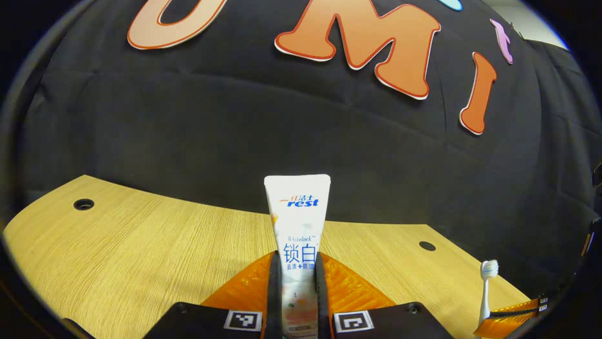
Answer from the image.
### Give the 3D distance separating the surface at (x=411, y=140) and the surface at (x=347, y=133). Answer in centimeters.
18.3 centimeters.

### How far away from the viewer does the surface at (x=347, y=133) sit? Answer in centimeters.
43.2 centimeters.

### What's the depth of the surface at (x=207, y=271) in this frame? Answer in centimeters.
26.3 centimeters.

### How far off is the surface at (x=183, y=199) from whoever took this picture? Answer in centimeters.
44.1 centimeters.

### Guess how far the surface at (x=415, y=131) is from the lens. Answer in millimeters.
455 millimeters.

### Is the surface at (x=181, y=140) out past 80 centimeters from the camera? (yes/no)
No.

